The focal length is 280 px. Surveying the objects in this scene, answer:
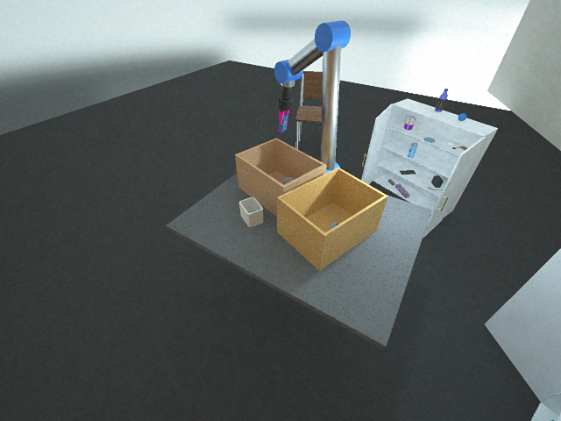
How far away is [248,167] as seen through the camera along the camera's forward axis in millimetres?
1471

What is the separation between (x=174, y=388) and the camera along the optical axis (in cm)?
151.9

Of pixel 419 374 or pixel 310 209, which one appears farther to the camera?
pixel 419 374

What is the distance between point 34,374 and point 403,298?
229.2 centimetres

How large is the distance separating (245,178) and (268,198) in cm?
20.0

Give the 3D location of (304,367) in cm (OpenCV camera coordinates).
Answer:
(13.9, 90.1, 160.1)

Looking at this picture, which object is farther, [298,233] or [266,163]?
[266,163]

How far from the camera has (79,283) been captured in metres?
2.015

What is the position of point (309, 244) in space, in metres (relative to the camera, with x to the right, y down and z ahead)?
(0.125, 0.143, 1.181)

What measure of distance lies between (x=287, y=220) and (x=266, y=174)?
0.888 ft

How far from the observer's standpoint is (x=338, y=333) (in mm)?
1747

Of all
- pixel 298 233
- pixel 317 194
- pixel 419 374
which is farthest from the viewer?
pixel 419 374

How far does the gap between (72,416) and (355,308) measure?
5.093 feet

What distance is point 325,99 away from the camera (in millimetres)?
1316

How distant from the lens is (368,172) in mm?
2688

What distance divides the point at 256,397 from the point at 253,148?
1353 millimetres

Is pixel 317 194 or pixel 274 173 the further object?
pixel 274 173

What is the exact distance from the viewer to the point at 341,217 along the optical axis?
1461mm

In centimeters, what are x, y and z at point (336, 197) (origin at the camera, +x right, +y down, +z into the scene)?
(30.5, -7.0, 152.4)

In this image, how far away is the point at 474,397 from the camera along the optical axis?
1.490 meters

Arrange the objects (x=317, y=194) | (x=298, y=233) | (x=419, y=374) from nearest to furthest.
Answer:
(x=298, y=233)
(x=317, y=194)
(x=419, y=374)

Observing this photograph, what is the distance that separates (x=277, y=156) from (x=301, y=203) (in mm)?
482

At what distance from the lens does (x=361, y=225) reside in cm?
124.0
